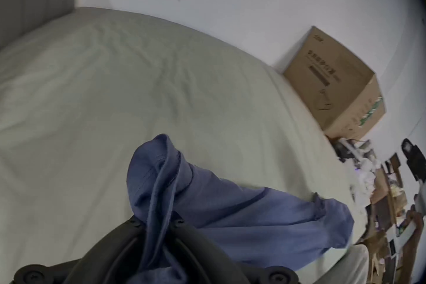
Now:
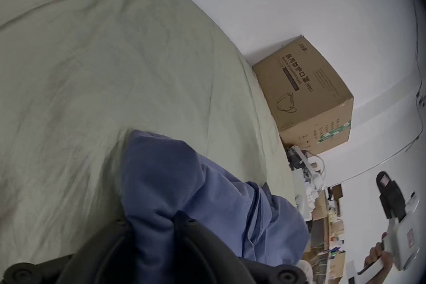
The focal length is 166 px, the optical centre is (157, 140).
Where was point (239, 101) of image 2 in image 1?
[281, 131]
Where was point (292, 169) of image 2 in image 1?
[343, 161]
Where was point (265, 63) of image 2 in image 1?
[293, 67]
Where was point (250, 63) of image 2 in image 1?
[280, 71]
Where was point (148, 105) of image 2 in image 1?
[232, 174]
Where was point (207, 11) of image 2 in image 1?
[228, 40]
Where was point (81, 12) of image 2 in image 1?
[173, 122]
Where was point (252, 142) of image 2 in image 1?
[297, 161]
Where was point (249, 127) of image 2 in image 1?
[293, 150]
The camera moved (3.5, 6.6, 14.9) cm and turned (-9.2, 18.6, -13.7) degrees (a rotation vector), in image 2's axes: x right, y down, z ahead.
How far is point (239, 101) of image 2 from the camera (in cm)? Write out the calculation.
In image 1: (281, 131)
Lens distortion: too large to triangulate
Depth by eye ≈ 36.6 cm
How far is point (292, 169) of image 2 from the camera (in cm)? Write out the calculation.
In image 1: (343, 161)
Lens distortion: too large to triangulate
Depth by eye ≈ 72.2 cm
